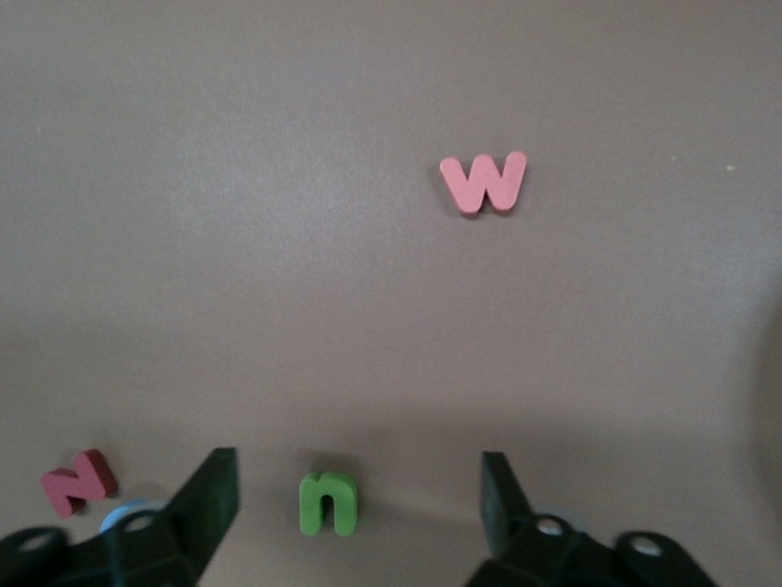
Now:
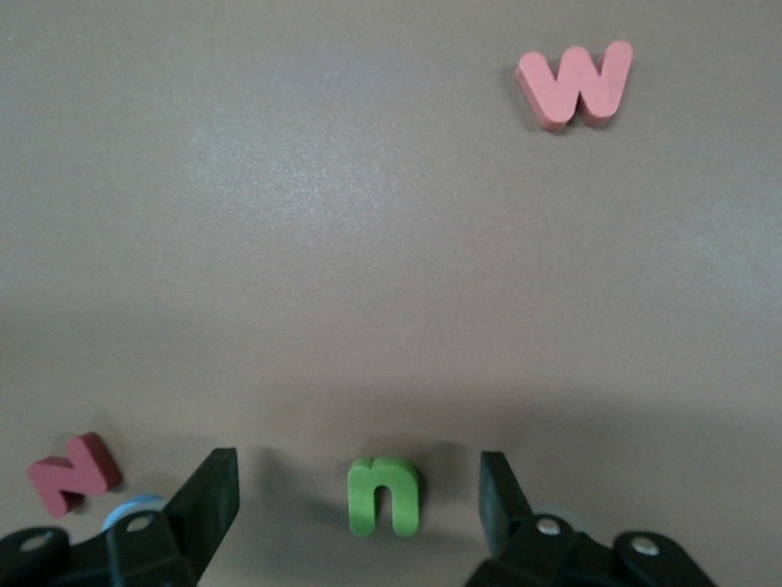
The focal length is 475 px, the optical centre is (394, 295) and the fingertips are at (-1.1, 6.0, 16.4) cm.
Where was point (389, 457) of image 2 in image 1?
[333, 472]
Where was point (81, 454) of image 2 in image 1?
[84, 465]
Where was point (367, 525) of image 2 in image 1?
[314, 526]
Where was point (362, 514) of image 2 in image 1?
[310, 518]
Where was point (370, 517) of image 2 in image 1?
[317, 521]
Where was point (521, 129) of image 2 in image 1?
[442, 213]
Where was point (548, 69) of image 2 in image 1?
[461, 170]
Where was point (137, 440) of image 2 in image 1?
[131, 455]
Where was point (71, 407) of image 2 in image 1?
[77, 427]
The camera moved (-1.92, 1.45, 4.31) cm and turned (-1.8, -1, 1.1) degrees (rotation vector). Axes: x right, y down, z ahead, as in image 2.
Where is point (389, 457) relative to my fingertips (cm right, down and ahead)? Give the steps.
Match in image 1: (333, 472)
Lens distortion: small
Corrected for the turn = (333, 472) rotated by (1.8, 1, -1.1) degrees = (345, 456)
Parallax in x = 345 - 389 = -44 px
Pixels from centre = 345 - 394 = -49 px
Depth = (focal length × move right - pixels from centre × move ahead) / parallax = (475 × (-1.92) - (-49) × 4.31) / (-44) = (-912 - (-211.19)) / (-44) = -700.81 / (-44) = 15.9 cm
Right of the camera = (x - centre x) × depth / focal length = (389 - 394) × 15.9 / 475 = -0.2 cm
Down from the camera = (y - centre y) × depth / focal length = (457 - 295) × 15.9 / 475 = 5.4 cm
From the fingertips = (right, down, depth) - fingertips = (-0.2, 5.4, 15.9) - (-1.1, 6.0, 16.4) = (0.9, -0.6, -0.5) cm
Between the fingers? yes
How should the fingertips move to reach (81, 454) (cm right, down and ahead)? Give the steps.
Match in image 1: (84, 465)
Lens distortion: small
Corrected for the turn = (84, 465) rotated by (1.8, 1, -1.1) degrees = (102, 452)
Parallax in x = 102 - 81 = 21 px
Pixels from centre = 102 - 394 = -292 px
Depth = (focal length × move right - pixels from centre × move ahead) / parallax = (475 × (-1.92) - (-292) × 4.31) / 21 = (-912 - (-1258.52)) / 21 = 346.52 / 21 = 16.5 cm
Right of the camera ≈ -11.0 cm
Down from the camera ≈ 5.6 cm
From the fingertips = (right, down, depth) - fingertips = (-11.0, 5.6, 16.5) - (-1.1, 6.0, 16.4) = (-9.9, -0.4, 0.1) cm
Between the fingers? no
